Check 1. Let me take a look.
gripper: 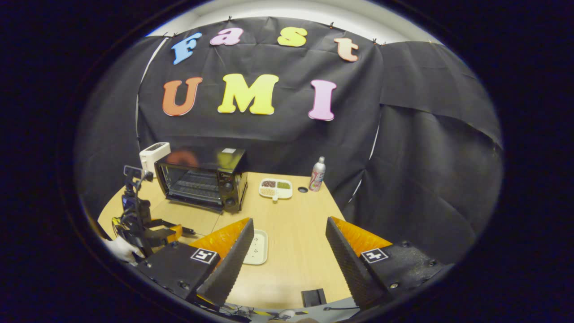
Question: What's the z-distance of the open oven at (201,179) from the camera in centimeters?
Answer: 59.3 cm.

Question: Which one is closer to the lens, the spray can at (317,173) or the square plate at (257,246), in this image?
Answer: The square plate.

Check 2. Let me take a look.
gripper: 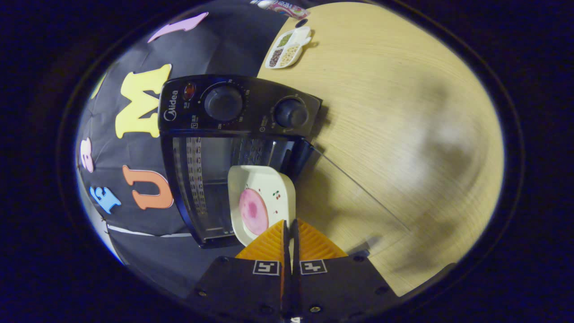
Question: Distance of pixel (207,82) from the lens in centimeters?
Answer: 9.1 cm.

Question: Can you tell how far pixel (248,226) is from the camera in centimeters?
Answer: 23.1 cm.

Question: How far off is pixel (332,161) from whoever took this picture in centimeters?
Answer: 19.0 cm.

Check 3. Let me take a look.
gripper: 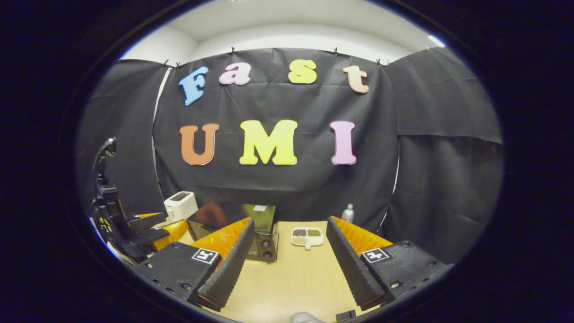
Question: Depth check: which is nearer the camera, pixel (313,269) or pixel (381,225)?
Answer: Pixel (313,269).

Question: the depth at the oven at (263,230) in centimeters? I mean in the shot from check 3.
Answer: 42.0 cm.

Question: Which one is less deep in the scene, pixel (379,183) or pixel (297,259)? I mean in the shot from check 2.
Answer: Pixel (297,259).

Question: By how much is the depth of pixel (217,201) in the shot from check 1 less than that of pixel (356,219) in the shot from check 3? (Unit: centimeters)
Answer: 37.0 cm.

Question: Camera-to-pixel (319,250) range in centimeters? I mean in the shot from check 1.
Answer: 38.1 cm.

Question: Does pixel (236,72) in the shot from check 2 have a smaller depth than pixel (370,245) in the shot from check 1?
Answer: No.

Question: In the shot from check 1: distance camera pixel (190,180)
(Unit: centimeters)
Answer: 55.8 cm.

